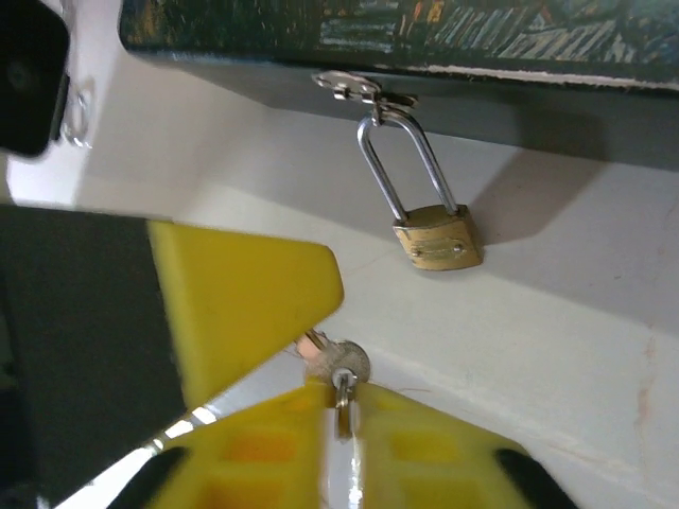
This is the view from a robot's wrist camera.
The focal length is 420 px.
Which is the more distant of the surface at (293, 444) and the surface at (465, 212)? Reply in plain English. Between the surface at (465, 212) and the surface at (293, 444), the one that lies farther from the camera is the surface at (465, 212).
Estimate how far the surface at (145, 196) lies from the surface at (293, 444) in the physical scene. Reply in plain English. The distance separating the surface at (293, 444) and the surface at (145, 196) is roughly 29.4 cm.
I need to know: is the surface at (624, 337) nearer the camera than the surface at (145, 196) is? Yes.
